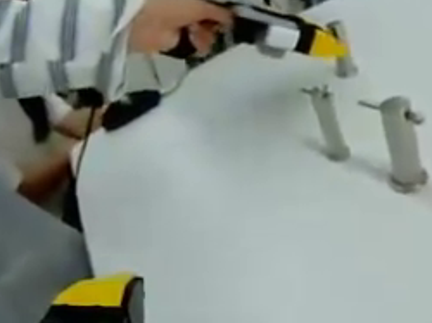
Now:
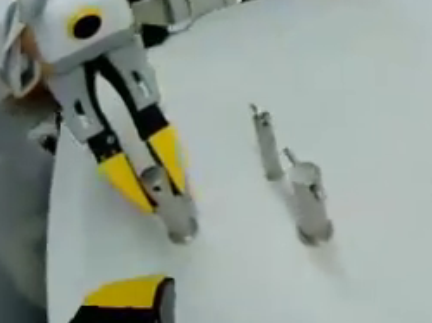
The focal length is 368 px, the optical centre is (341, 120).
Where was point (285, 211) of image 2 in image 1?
[368, 175]
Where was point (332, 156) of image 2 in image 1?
hidden
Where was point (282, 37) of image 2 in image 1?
[278, 63]
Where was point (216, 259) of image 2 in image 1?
[322, 243]
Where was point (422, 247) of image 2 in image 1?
out of view
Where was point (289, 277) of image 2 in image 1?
[407, 225]
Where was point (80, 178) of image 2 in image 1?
[122, 235]
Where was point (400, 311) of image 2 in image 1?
out of view
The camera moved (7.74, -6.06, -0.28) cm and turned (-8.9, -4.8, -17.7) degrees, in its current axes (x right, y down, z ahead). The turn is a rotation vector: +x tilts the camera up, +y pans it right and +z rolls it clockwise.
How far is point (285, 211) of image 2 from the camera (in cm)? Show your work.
Match in image 1: (368, 175)
Lens distortion: small
With the camera's turn undone = (368, 175) rotated by (8.9, 4.8, 17.7) degrees = (389, 129)
Shift in x = 389 - 285 = 104 px
Pixels from centre = 389 - 341 = 48 px
Depth = (focal length × move right - pixels from centre × move ahead) / shift = (368 × 7.74 - 48 × (-0.28)) / 104 = (2848.32 - (-13.44)) / 104 = 2861.76 / 104 = 27.5 cm
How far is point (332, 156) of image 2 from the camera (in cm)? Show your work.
Match in image 1: hidden, so can't triangulate
Depth by eye ≈ 31.8 cm
